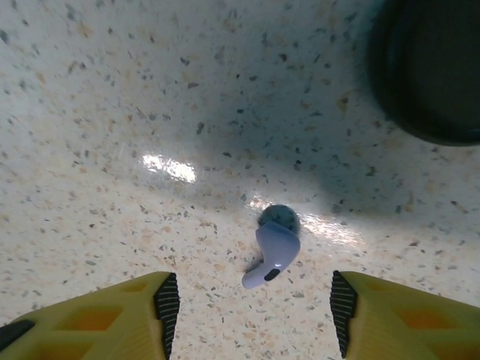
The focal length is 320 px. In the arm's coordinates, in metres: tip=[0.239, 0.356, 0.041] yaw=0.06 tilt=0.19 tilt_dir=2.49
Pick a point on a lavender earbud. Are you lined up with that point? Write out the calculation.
Lavender earbud: pixel (272, 255)
Going straight down, the gripper lands at: (260, 253)
Error right in the image ≈ 0.004 m
Error up in the image ≈ 0.000 m
Image right, in the arm's axes = (cos(yaw), sin(yaw)) = (cos(0.06), sin(0.06)) = (0.998, 0.060)
Image up, in the arm's axes = (-sin(yaw), cos(yaw)) = (-0.060, 0.998)
Move = error right · image right + error up · image up = 0.004 · (0.998, 0.060) + 0.000 · (-0.060, 0.998) = (0.004, 0.000) m
Goal = tip + move = (0.239, 0.356) + (0.004, 0.000) = (0.243, 0.356) m
Length of the move = √(0.004² + 0.000²) = 0.004 m
Lined up (within 0.02 m)? 0.004 < 0.02, so yes
